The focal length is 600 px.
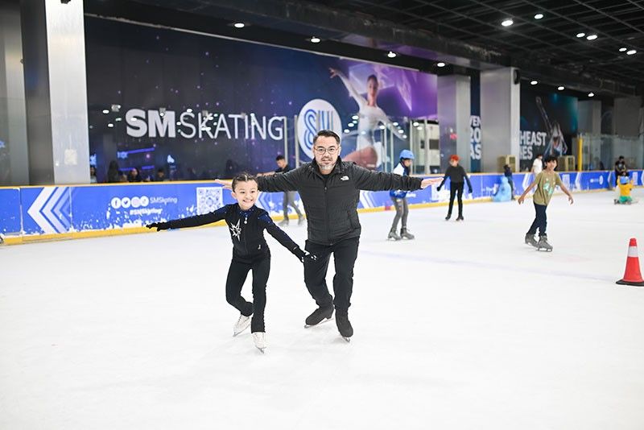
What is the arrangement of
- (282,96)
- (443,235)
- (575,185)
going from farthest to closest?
(575,185) → (282,96) → (443,235)

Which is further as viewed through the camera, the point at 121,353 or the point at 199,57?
the point at 199,57

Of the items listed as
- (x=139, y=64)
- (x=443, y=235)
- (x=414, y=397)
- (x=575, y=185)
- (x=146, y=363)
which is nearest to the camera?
(x=414, y=397)

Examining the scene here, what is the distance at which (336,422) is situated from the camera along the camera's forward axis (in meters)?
2.54

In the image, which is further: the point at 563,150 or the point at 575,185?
the point at 563,150

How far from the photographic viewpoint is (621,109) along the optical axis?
32.8m

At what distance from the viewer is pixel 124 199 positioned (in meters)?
11.0

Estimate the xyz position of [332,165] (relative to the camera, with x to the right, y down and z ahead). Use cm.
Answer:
(7, -31, 373)

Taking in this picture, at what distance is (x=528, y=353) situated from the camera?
3.51 meters

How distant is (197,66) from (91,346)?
1280 cm

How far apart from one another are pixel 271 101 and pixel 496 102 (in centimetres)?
947

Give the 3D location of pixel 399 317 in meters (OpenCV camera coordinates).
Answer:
(0.58, 0.77, 4.46)

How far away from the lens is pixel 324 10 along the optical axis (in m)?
14.3

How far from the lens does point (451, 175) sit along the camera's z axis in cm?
1349

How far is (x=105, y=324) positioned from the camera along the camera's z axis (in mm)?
4391

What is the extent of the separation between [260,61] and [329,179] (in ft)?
45.8

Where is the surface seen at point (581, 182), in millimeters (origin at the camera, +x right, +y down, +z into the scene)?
(10789, -1355, 24766)

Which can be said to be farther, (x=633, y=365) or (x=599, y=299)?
(x=599, y=299)

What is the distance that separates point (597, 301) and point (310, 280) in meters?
2.53

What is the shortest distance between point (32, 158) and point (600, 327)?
10.3 metres

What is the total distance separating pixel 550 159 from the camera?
778 centimetres

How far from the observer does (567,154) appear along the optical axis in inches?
1176

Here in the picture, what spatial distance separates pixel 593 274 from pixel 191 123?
1137 centimetres
